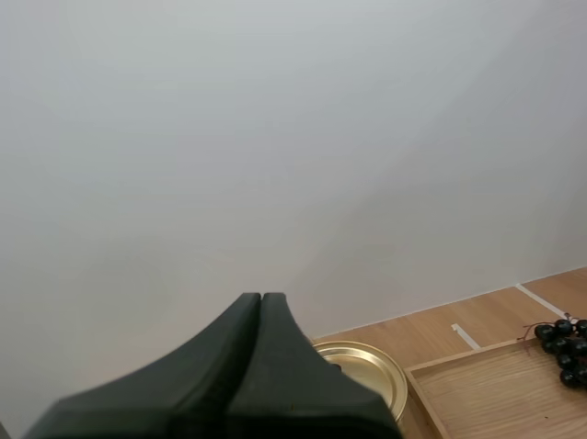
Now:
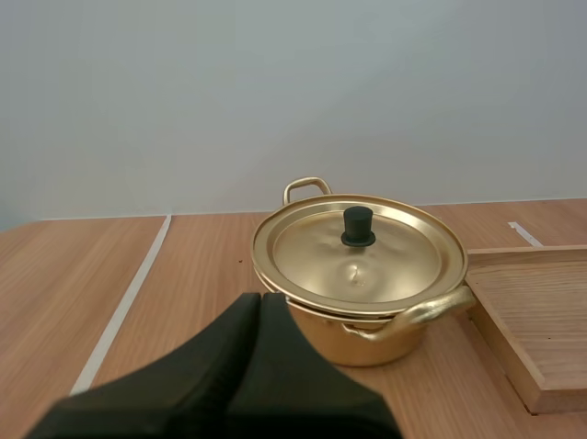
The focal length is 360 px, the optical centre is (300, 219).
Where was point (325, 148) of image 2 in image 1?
[304, 296]
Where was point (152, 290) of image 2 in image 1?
out of view
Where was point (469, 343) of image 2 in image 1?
out of view
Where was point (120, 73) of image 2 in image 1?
[149, 277]
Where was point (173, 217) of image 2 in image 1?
hidden
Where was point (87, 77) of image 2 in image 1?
[126, 284]
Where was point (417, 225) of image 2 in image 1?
[375, 361]
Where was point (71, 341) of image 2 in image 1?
out of view
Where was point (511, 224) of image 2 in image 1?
[453, 326]
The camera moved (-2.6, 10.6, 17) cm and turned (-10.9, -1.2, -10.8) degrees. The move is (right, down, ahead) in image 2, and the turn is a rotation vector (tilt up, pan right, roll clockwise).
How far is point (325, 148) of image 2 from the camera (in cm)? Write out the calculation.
In image 1: (304, 296)
Lens distortion: small
Corrected for the turn = (304, 296) rotated by (10.9, 1.2, 10.8) degrees = (304, 227)
Shift in y = 227 - 148 = 79 px
Pixels from centre = 227 - 219 = 8 px
Depth = (focal length * move down - pixels from centre * move ahead) / shift = (360 * 10.6 - 8 * 17) / 79 = (3816 - 136) / 79 = 3680 / 79 = 46.6 cm
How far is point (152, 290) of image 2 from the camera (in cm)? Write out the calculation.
In image 1: out of view, so can't triangulate
Estimated depth ~ 35.8 cm
